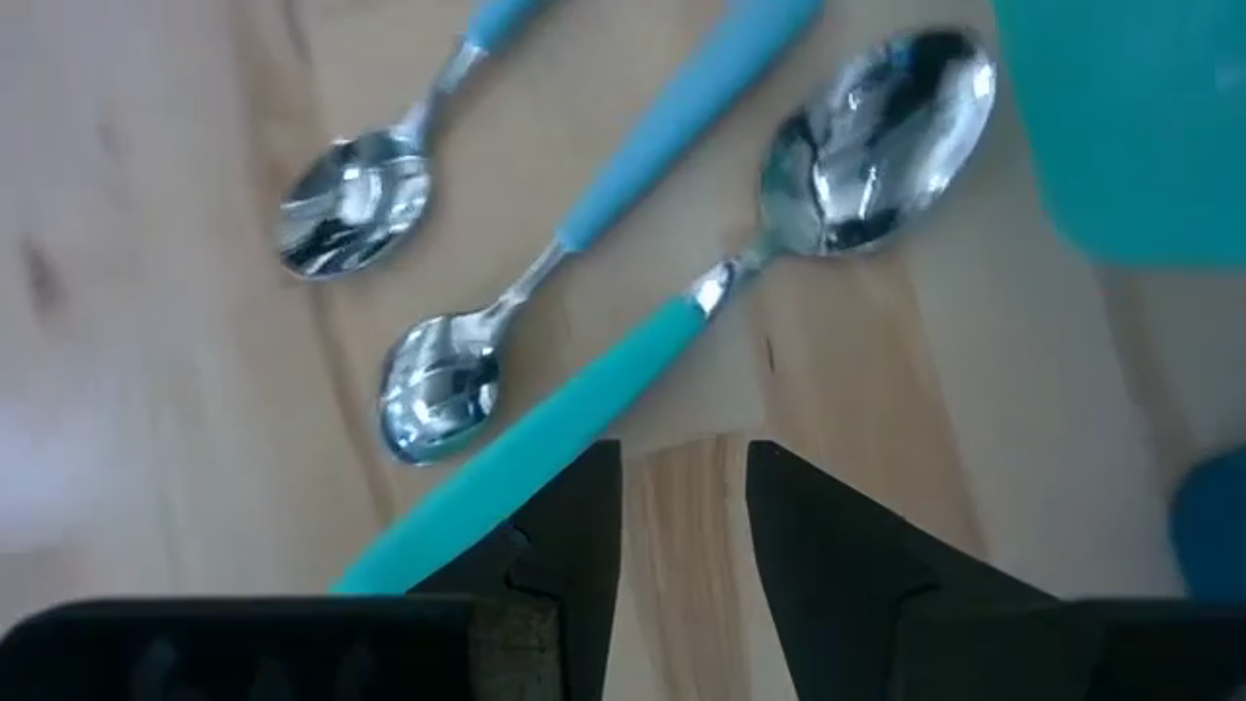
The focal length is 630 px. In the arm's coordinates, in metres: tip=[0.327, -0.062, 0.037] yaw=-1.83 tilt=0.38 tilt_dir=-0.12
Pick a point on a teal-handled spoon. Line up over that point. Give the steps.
Teal-handled spoon: at (643, 370)
Spot straight below the gripper: (680, 440)
Offset right in the image ~ -0.010 m
Offset up in the image ~ 0.017 m
Image right, in the arm's axes = (cos(yaw), sin(yaw)) = (cos(-1.83), sin(-1.83)) = (-0.256, -0.967)
Image up, in the arm's axes = (-sin(yaw), cos(yaw)) = (0.967, -0.256)
Move = offset right * image right + offset up * image up = -0.010 * (-0.256, -0.967) + 0.017 * (0.967, -0.256) = (0.019, 0.005) m
Goal = tip + move = (0.327, -0.062) + (0.019, 0.005) = (0.346, -0.057) m
Distance to move = sqrt(0.019**2 + 0.005**2) = 0.01965 m
Lined up already (within 0.02 m)? 0.01965 < 0.02, so yes
